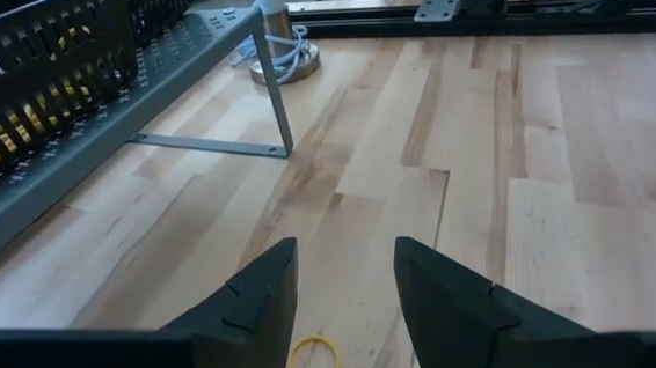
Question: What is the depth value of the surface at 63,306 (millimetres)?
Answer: 260 millimetres

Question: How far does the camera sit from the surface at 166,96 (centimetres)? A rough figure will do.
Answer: 20 centimetres

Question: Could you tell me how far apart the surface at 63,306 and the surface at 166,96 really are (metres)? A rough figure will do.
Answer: 0.18 metres

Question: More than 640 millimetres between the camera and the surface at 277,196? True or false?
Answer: False

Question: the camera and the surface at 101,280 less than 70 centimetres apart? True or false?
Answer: True

